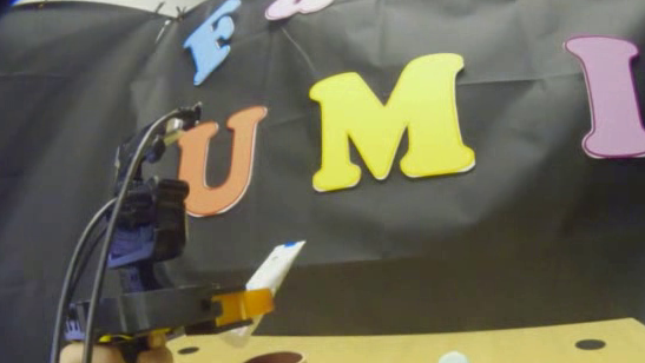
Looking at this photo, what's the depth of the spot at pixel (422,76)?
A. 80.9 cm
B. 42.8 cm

A. 80.9 cm

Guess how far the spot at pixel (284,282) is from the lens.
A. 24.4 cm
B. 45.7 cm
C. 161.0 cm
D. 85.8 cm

D. 85.8 cm

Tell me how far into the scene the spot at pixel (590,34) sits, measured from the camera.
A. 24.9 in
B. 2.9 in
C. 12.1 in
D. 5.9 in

A. 24.9 in

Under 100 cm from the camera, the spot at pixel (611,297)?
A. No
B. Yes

B. Yes

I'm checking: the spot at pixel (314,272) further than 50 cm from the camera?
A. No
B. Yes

B. Yes

